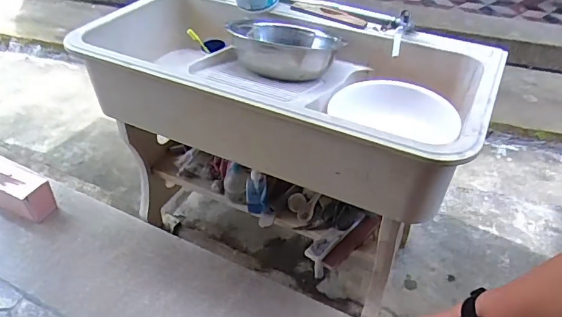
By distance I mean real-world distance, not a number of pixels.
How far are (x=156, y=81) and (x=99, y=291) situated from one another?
2.508 ft

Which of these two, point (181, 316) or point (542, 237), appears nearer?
point (181, 316)

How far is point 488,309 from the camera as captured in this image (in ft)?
1.650

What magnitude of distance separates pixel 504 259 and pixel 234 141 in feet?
3.818

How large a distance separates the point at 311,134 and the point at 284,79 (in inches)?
10.81

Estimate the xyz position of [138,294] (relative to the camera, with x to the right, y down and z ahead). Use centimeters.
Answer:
(-46.3, 43.8, 148.1)

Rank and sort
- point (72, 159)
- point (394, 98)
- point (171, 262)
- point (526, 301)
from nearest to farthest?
point (526, 301) → point (394, 98) → point (171, 262) → point (72, 159)

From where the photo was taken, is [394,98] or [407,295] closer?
[394,98]

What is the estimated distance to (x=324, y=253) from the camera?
1310mm

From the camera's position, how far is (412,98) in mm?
1307

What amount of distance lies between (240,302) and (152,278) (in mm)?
316

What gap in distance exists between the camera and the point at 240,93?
3.569 feet

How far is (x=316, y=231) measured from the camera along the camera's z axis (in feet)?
4.624

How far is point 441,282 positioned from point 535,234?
47.9 centimetres

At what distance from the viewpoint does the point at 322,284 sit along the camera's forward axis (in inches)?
63.22

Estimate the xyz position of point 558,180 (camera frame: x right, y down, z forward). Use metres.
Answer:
(1.335, 0.103, 2.181)

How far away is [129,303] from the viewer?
145.9 cm

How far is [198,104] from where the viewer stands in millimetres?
1136

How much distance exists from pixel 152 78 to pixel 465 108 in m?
0.873

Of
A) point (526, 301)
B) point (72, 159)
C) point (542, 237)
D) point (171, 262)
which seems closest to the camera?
point (526, 301)

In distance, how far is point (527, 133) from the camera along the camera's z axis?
2.410m

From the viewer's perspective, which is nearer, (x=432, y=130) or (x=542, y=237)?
(x=432, y=130)

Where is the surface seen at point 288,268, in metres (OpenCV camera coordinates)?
(0.028, 0.410, 1.699)
